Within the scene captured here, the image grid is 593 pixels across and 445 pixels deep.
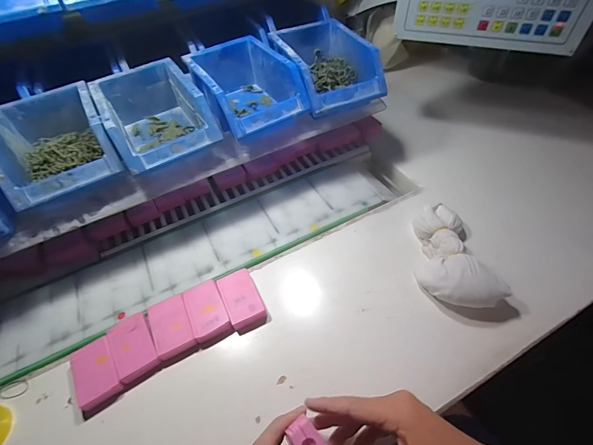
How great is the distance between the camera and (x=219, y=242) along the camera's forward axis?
1.552 feet

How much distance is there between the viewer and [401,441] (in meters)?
0.244

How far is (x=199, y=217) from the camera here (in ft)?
1.689

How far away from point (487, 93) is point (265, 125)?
1.781 ft

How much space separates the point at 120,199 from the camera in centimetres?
40.4

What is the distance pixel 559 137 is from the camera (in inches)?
23.96

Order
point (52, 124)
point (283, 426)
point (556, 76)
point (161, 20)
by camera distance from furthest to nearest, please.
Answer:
1. point (556, 76)
2. point (161, 20)
3. point (52, 124)
4. point (283, 426)

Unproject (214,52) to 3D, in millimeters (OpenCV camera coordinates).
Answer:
(-130, -269, 495)

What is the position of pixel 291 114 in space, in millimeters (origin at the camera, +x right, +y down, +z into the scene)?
(-8, -154, 445)

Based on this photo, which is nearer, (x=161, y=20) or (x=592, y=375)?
(x=161, y=20)

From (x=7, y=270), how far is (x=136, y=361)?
10.01 inches

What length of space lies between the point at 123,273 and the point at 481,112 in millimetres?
745

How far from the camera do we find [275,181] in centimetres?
55.9

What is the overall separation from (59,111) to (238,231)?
310 mm

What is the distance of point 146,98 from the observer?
0.485m

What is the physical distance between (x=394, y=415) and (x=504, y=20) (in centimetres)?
52.0

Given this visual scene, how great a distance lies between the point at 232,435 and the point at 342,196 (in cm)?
37.1

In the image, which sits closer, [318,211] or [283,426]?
[283,426]

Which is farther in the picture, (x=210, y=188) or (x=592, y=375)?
(x=592, y=375)

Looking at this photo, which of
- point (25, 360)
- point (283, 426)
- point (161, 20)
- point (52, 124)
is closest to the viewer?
point (283, 426)

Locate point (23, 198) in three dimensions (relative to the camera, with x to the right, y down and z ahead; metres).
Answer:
(-0.309, -0.027, 0.353)

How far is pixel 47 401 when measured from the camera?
14.01 inches

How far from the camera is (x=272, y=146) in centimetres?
45.4
